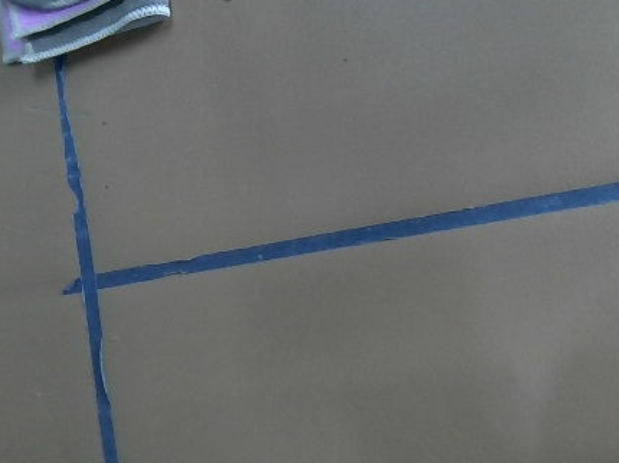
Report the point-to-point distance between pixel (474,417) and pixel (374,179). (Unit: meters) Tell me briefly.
0.143 m or so.

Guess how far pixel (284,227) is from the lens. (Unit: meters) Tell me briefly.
Looks like 0.394 m.

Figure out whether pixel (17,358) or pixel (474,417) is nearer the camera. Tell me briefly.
The nearer one is pixel (474,417).

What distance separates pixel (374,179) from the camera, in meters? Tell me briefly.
Close to 0.381 m.

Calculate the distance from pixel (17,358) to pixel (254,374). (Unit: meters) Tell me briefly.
They're about 0.159 m apart.

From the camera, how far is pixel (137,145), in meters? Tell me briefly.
Estimated at 0.417 m.

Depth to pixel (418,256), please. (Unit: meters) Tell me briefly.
The depth is 0.375 m.

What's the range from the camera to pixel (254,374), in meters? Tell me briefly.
0.397 m or so.

